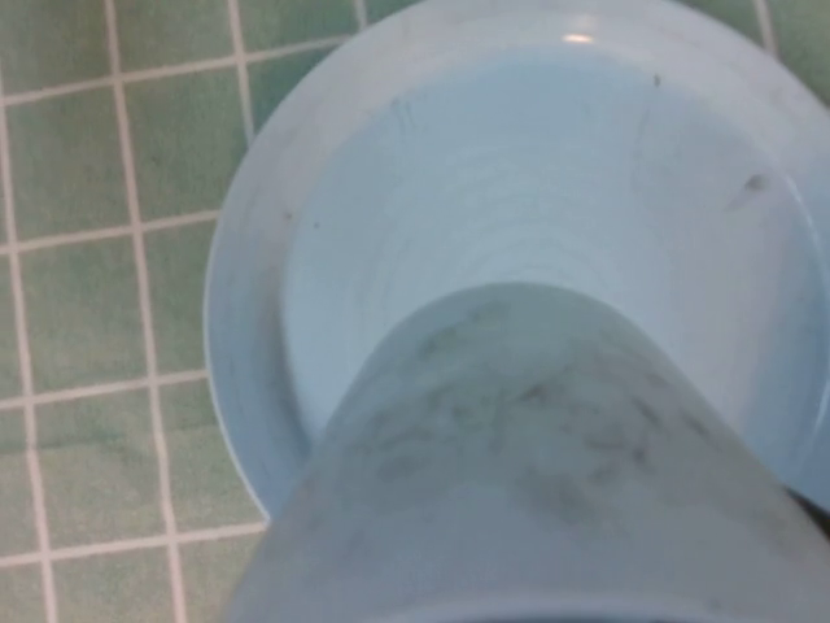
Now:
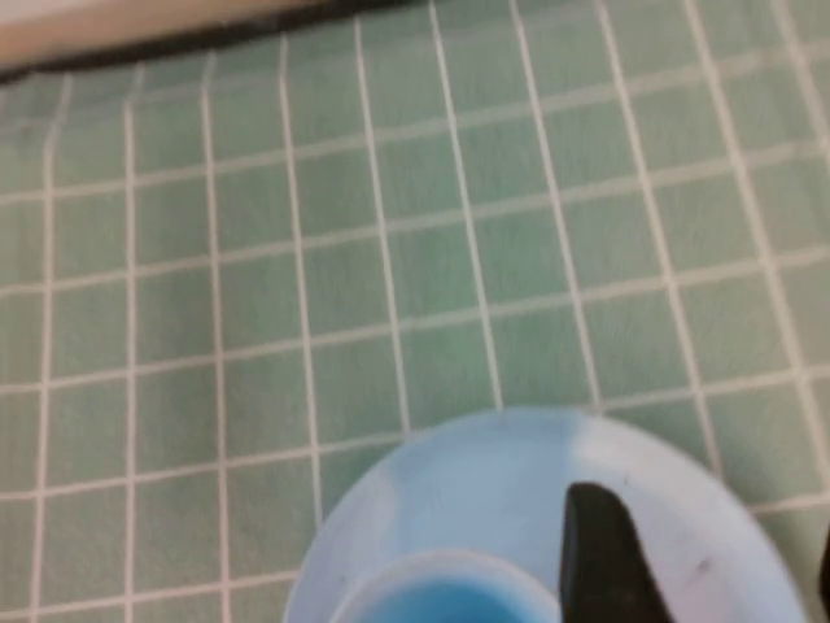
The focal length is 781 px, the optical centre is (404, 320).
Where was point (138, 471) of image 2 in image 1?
[7, 90]
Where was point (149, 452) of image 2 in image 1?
[20, 64]
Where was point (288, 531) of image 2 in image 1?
[211, 161]
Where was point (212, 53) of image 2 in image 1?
out of view
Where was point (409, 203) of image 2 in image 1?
out of view
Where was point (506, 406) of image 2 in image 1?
out of view
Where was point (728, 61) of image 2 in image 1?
out of view
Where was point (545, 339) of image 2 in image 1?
out of view
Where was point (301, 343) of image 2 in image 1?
out of view
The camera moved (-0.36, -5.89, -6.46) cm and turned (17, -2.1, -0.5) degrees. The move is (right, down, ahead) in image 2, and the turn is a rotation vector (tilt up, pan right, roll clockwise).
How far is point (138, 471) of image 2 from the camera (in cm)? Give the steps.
In image 1: (7, 90)
Lens distortion: small
Without the rotation = (7, 90) rotated by (-17, 2.1, 0.5) degrees = (59, 327)
Disparity in y = 327 − 471 = -144 px
Pixels from centre = 327 − 320 = 7 px
Depth = (focal length × move down − pixels from centre × move ahead) / disparity = (781 × (-5.89) − 7 × (-6.46)) / (-144) = (-4600.09 − (-45.22)) / (-144) = -4554.87 / (-144) = 31.6 cm
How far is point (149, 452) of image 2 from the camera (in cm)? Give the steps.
In image 1: (20, 64)
Lens distortion: small
Without the rotation = (20, 64) rotated by (-17, 2.1, 0.5) degrees = (74, 304)
Disparity in y = 304 − 452 = -148 px
Pixels from centre = 304 − 320 = -16 px
Depth = (focal length × move down − pixels from centre × move ahead) / disparity = (781 × (-5.89) − (-16) × (-6.46)) / (-148) = (-4600.09 − 103.36) / (-148) = -4703.45 / (-148) = 31.8 cm
